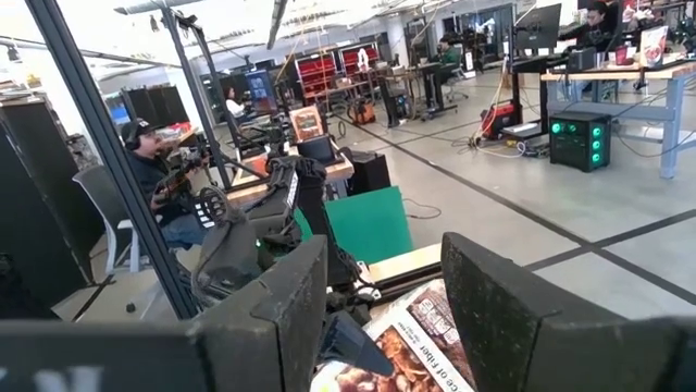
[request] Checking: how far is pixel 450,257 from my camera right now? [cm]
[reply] 10 cm.
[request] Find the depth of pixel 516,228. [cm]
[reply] 269 cm.
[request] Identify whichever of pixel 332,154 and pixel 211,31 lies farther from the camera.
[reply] Pixel 211,31.
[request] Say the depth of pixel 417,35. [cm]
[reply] 539 cm.
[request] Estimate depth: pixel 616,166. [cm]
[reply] 329 cm.
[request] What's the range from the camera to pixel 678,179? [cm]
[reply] 281 cm.
